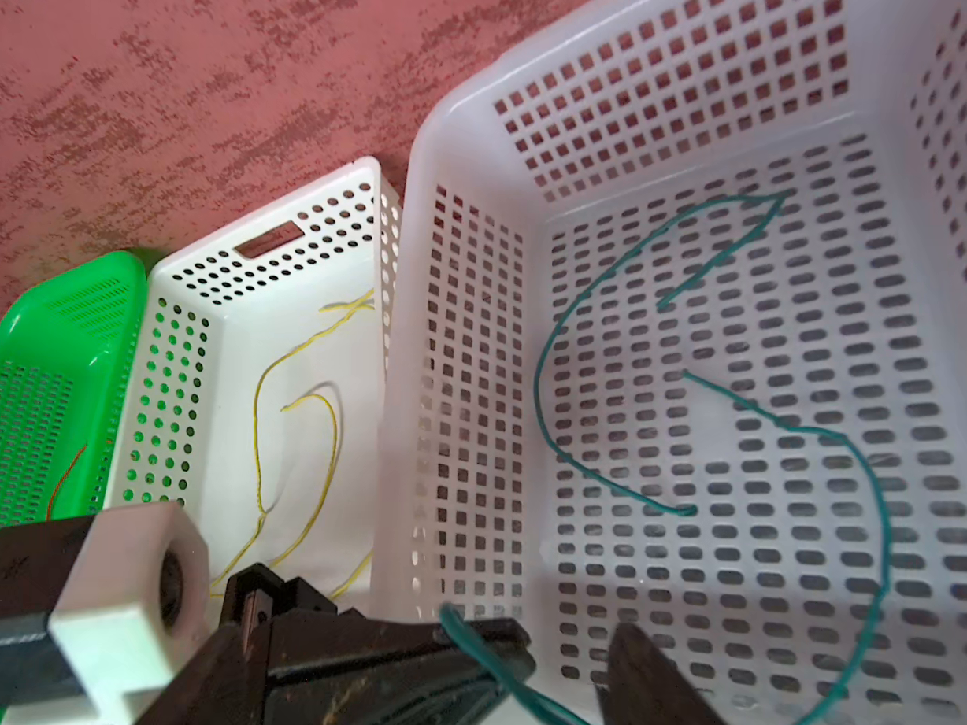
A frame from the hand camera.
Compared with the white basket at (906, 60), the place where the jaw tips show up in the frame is lower.
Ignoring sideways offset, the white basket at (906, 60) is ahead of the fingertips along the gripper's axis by 21.8 cm.
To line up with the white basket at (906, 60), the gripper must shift right.
